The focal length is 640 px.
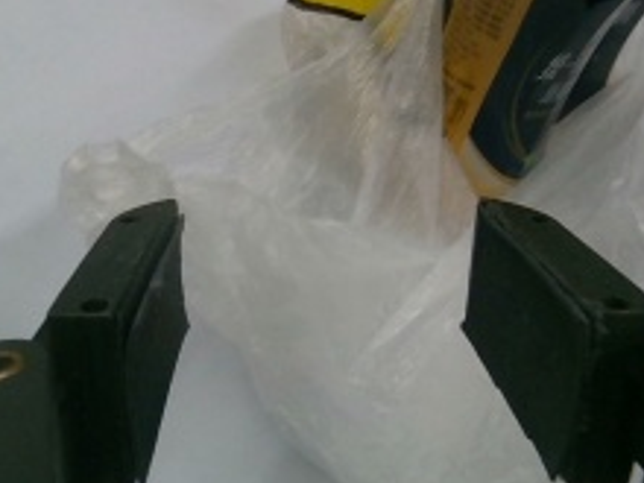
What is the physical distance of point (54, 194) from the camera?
0.776 feet

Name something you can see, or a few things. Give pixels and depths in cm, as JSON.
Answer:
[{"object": "bag", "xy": [349, 297], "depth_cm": 22.4}, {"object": "bottle", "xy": [540, 19], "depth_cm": 18.9}]

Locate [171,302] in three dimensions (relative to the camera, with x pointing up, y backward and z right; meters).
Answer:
(-0.009, -0.090, -0.022)

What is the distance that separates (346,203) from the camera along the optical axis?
24.4 cm

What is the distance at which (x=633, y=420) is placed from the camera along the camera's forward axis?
0.078 metres

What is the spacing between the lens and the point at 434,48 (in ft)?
0.714

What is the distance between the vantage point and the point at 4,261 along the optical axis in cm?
21.1

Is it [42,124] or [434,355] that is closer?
[434,355]

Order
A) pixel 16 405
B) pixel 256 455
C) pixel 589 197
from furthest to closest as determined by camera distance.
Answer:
pixel 589 197, pixel 256 455, pixel 16 405

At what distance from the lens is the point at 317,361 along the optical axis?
0.208 meters

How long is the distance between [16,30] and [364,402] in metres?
0.251

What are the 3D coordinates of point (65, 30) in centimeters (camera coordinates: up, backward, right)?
(10.9, -31.2, -13.2)

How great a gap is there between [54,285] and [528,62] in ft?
0.560

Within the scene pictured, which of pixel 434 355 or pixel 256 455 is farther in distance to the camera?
pixel 434 355

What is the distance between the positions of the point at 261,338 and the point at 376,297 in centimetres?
4.4

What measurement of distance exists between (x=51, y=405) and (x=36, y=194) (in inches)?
7.73

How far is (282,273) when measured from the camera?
8.76 inches

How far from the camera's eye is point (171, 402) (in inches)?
7.50
